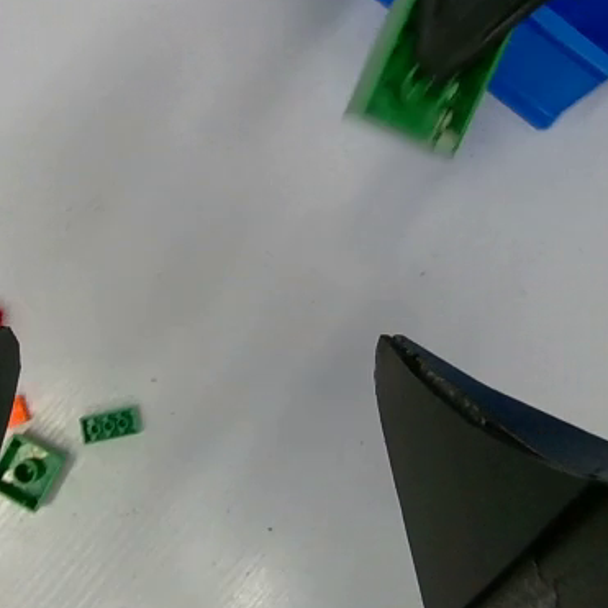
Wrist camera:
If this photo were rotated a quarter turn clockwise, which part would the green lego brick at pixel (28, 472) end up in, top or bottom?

top

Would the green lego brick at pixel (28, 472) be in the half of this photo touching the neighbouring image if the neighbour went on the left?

yes

